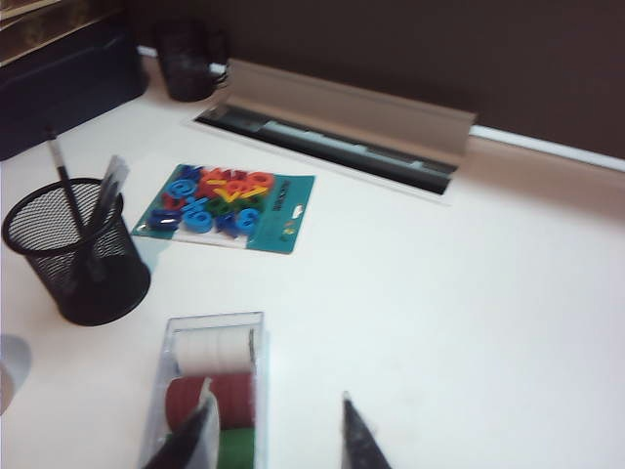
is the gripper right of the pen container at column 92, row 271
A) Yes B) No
A)
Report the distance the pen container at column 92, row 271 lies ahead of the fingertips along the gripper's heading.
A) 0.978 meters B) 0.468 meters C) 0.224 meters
C)
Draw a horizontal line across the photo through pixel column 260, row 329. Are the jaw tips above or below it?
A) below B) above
A)
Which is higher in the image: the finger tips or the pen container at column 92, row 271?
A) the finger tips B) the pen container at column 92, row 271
B)
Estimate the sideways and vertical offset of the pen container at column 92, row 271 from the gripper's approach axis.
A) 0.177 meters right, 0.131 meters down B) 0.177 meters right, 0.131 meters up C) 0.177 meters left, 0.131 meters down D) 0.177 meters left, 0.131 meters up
C)
